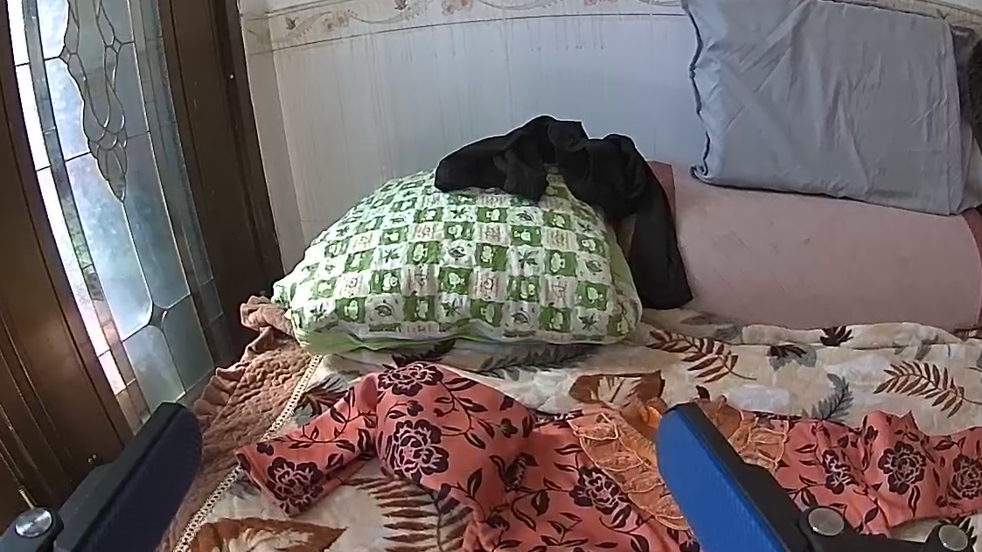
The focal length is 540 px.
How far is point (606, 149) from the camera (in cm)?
81.6
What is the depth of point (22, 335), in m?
0.709
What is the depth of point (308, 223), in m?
1.416
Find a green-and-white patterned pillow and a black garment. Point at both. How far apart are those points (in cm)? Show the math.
Green-and-white patterned pillow: at (420, 264), depth ≈ 74.1 cm
Black garment: at (604, 174), depth ≈ 81.4 cm
Gap in the image plane ≈ 32.4 cm
Depth gap = 81.4 − 74.1 = 7.3 cm
Distance = √(gap in the image plane² + depth gap²) = √(32.4² + 7.3²) = 33.2 cm
